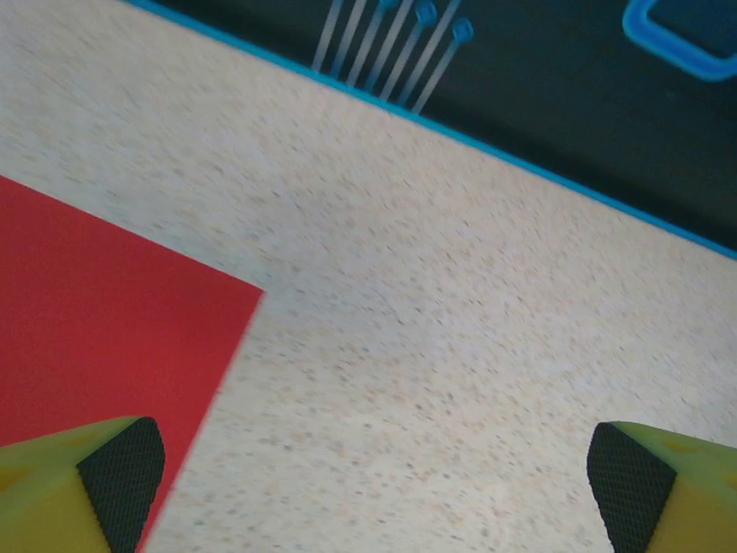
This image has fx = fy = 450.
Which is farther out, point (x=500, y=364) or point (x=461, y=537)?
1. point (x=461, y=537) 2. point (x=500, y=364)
2
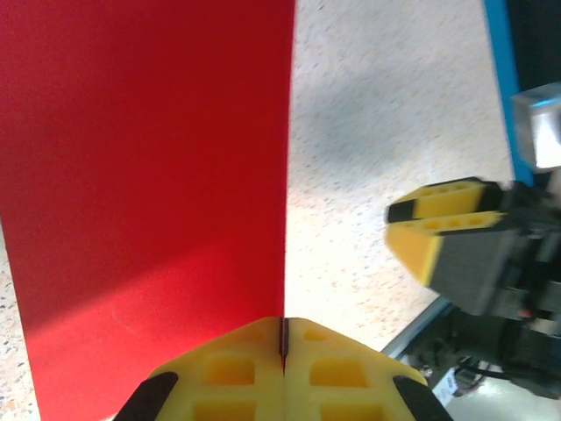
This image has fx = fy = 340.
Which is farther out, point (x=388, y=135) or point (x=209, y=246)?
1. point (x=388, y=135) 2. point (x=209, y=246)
1
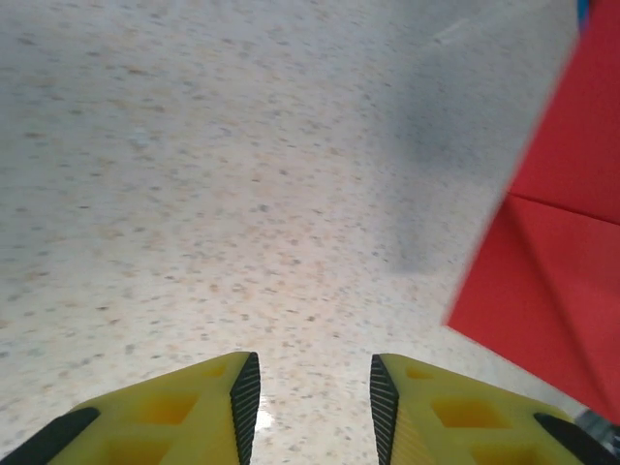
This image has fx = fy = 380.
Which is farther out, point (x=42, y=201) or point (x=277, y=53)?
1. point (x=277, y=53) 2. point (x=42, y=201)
1
